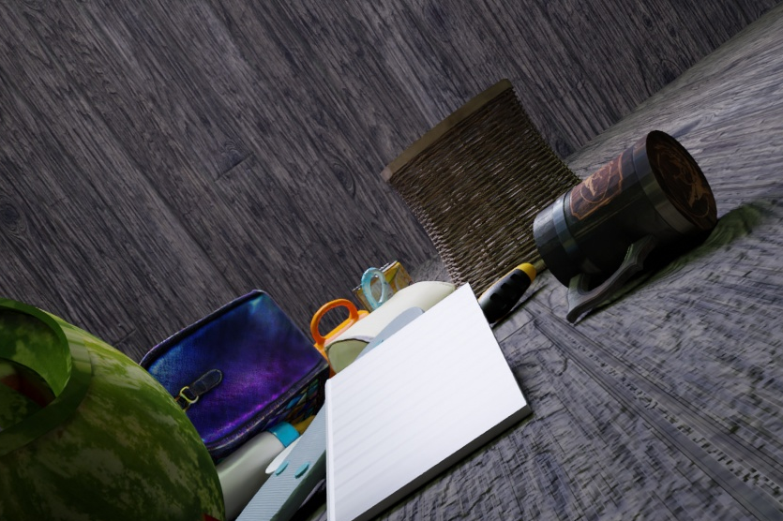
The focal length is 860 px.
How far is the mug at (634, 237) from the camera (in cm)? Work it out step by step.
Opposite edges: (547, 268), (700, 168)
True size ≈ 13.3 cm
Apparent size = sqrt((700 - 547)^2 + (268 - 168)^2) = 183 px
Distance from the camera = focal length * true size / apparent size = 860 * 13.3 / 183 = 62.5 cm
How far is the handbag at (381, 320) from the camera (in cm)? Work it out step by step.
Opposite edges: (330, 366), (449, 282)
True size ≈ 14.8 cm
Apparent size = sqrt((449 - 330)^2 + (366 - 282)^2) = 146 px
Distance from the camera = focal length * true size / apparent size = 860 * 14.8 / 146 = 87.2 cm
